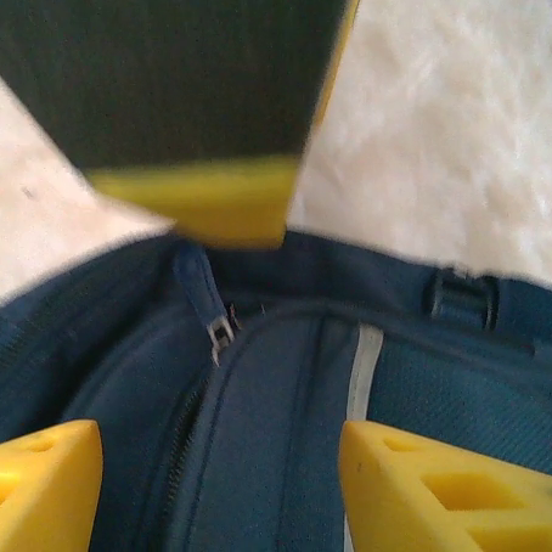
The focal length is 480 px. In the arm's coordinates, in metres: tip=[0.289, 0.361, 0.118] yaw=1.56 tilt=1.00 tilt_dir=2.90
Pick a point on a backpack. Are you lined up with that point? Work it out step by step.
Backpack: pixel (220, 366)
Where the gripper would land if lowered straight down: (159, 473)
Offset right in the picture ≈ 0.012 m
Offset up in the picture ≈ 0.027 m
Picture right, in the arm's axes = (cos(yaw), sin(yaw)) = (cos(1.56), sin(1.56)) = (0.011, 1.000)
Picture up, in the arm's axes = (-sin(yaw), cos(yaw)) = (-1.000, 0.011)
Move = offset right * picture right + offset up * picture up = 0.012 * (0.011, 1.000) + 0.027 * (-1.000, 0.011) = (-0.027, 0.012) m
Target = tip + move = (0.289, 0.361) + (-0.027, 0.012) = (0.262, 0.373) m
Length of the move = sqrt((-0.027)^2 + 0.012^2) = 0.030 m
Lined up (within 0.02 m)? 0.030 >= 0.02, so no
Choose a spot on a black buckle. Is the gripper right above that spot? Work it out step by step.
Black buckle: pixel (463, 299)
Where the gripper would land if lowered straight down: (159, 473)
Offset right in the picture ≈ 0.148 m
Offset up in the picture ≈ 0.082 m
Picture right, in the arm's axes = (cos(yaw), sin(yaw)) = (cos(1.56), sin(1.56)) = (0.011, 1.000)
Picture up, in the arm's axes = (-sin(yaw), cos(yaw)) = (-1.000, 0.011)
Move = offset right * picture right + offset up * picture up = 0.148 * (0.011, 1.000) + 0.082 * (-1.000, 0.011) = (-0.080, 0.149) m
Target = tip + move = (0.289, 0.361) + (-0.080, 0.149) = (0.209, 0.510) m
Length of the move = sqrt((-0.080)^2 + 0.149^2) = 0.169 m
Lined up (within 0.02 m)? 0.169 >= 0.02, so no
